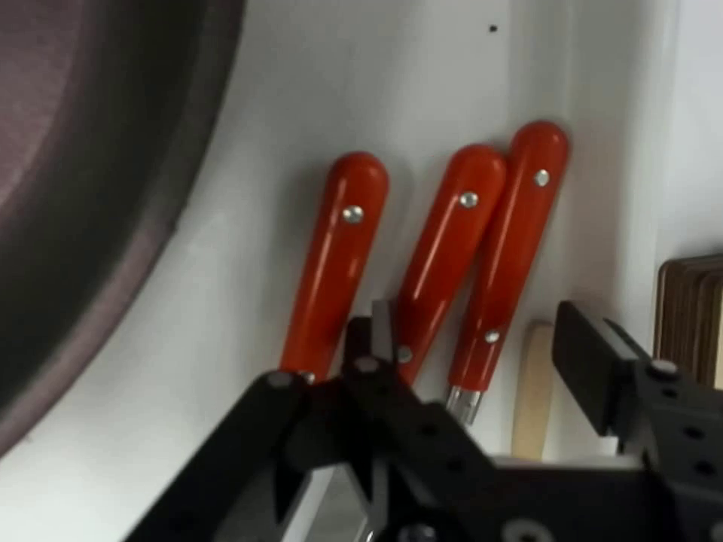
1. Camera-to-point at (366,178) range, in centimeters?
15.3 cm
2. The point at (137,408) closer than 7 cm to the lens?
No
3. how far is it the point at (366,178) to the point at (353,350)
Measure in centimeters.
4.7 cm
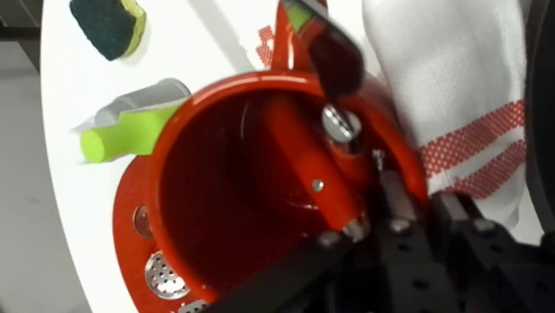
4. Camera-to-point at (149,74) range, in centimeters?
41.3 cm
5. The point at (472,164) closer than 10 cm to the lens?
No
6. how far is it the point at (533,111) to the point at (412,158)
Measure in centimeters.
10.3 cm
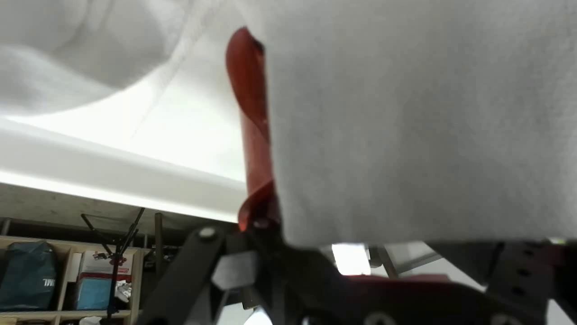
7. Camera-to-point at (121,22) range, in centimeters?
9.5 cm
8. The point at (29,212) closer than 400 cm to the lens?
Yes
9. how far is it the point at (64,76) to the point at (24,136)
Measure in centimeters.
13.9 cm
